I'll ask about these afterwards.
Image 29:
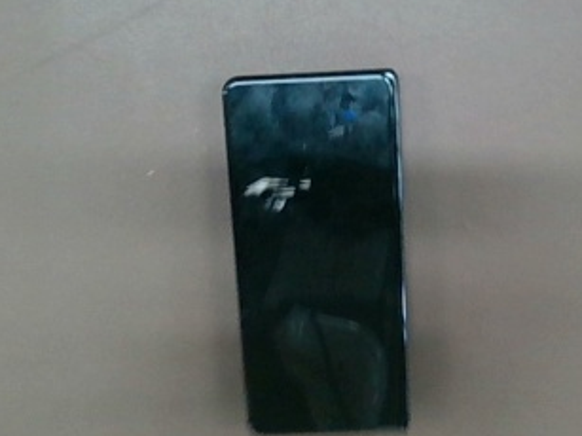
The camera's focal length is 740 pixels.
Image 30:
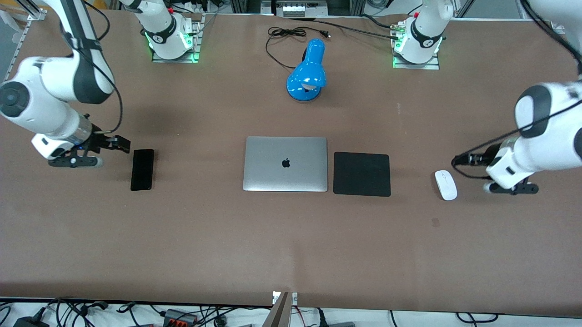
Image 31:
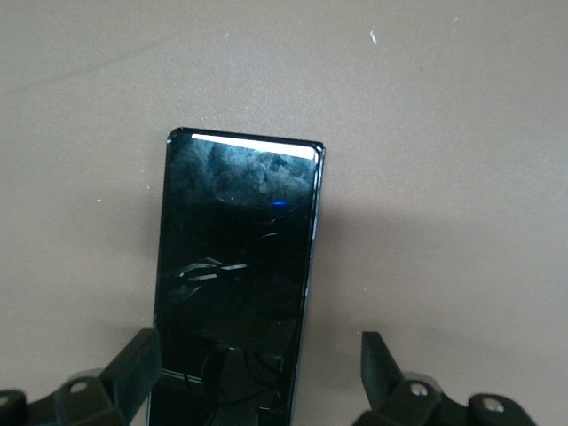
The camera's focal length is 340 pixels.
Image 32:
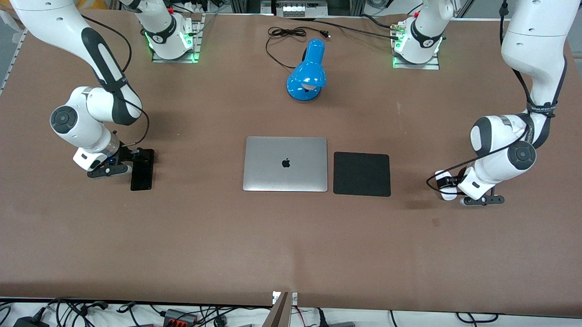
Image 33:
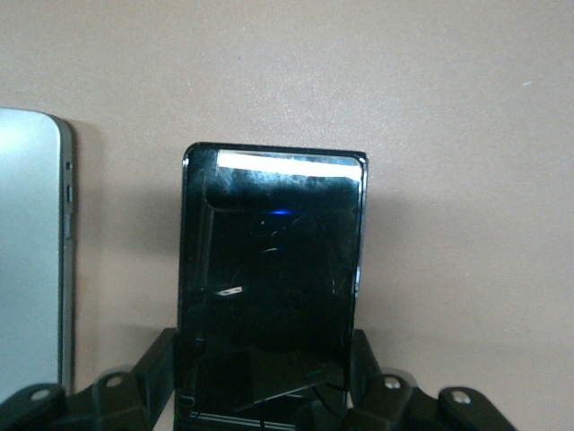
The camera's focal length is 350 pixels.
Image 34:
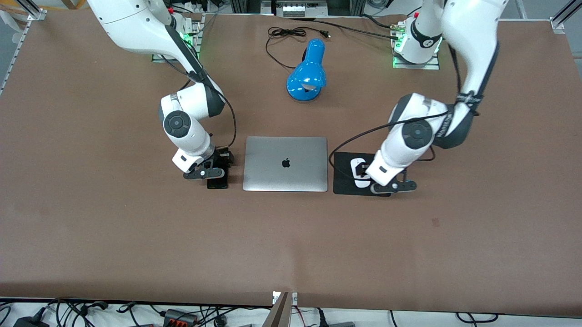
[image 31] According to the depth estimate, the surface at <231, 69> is 6.2 inches from the camera.
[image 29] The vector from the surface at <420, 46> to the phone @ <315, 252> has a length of 3.7 inches.
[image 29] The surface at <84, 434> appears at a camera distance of 13.3 inches.
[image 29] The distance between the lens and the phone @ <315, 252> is 12.1 inches.
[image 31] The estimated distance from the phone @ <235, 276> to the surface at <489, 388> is 5.6 inches.
